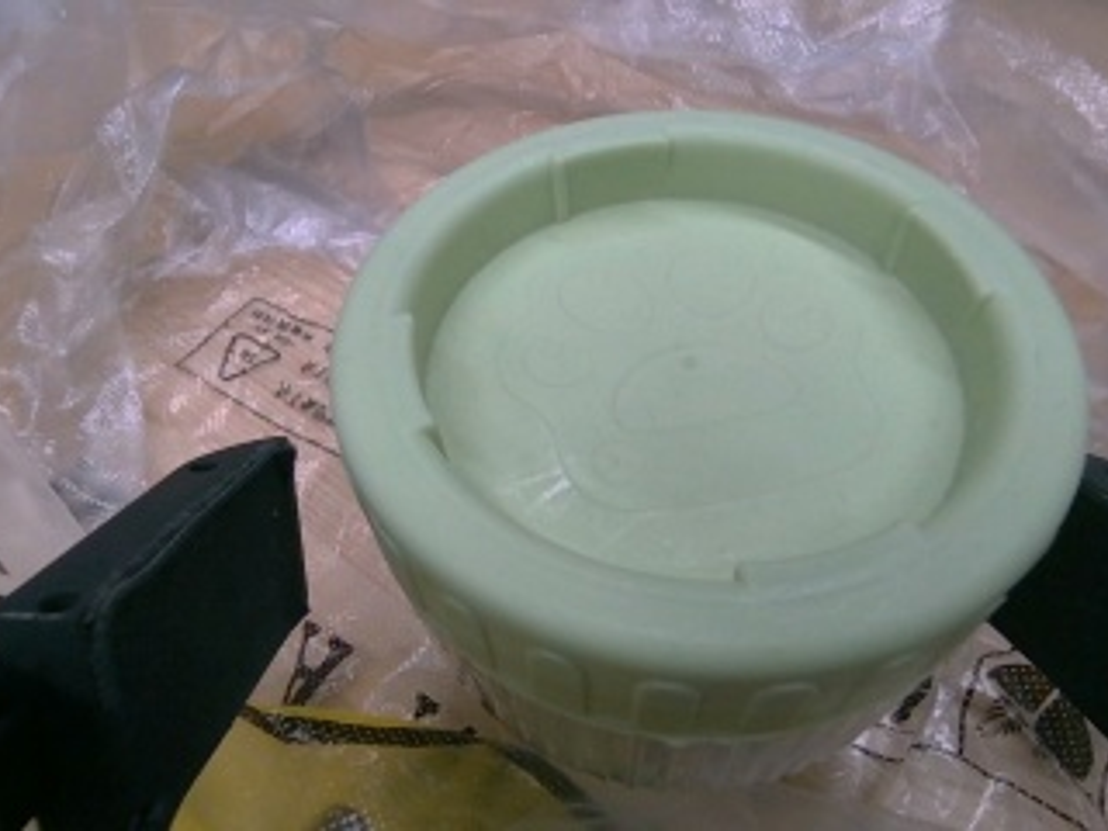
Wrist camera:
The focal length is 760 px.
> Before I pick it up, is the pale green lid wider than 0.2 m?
No
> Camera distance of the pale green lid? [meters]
Approximately 0.088 m.
